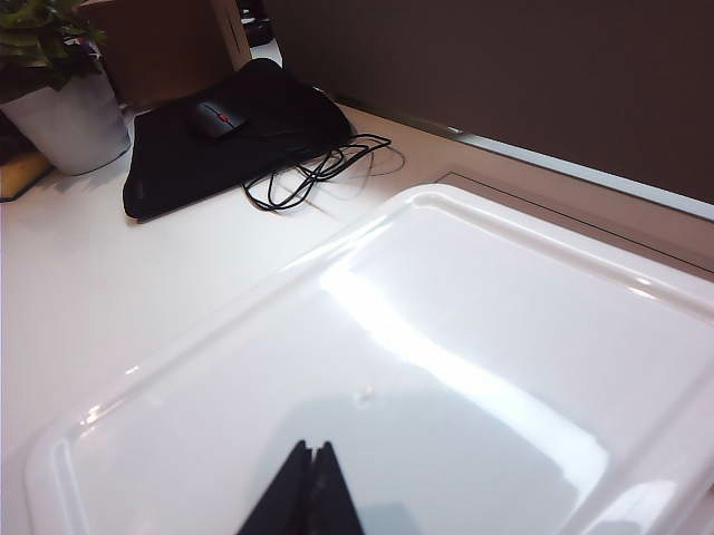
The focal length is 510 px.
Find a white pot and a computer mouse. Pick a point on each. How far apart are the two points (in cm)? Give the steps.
White pot: at (75, 125), depth ≈ 72.1 cm
Computer mouse: at (212, 117), depth ≈ 68.3 cm
Offset across the image ≈ 20.5 cm
Depth offset = 72.1 - 68.3 = 3.8 cm
Total distance = sqrt(offset across the image^2 + depth offset^2) = sqrt(20.5^2 + 3.8^2) = 20.8 cm
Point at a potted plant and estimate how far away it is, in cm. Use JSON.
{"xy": [56, 89], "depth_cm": 67.3}
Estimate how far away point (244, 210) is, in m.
0.561
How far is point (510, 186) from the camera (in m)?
0.465
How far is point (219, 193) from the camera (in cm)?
60.7
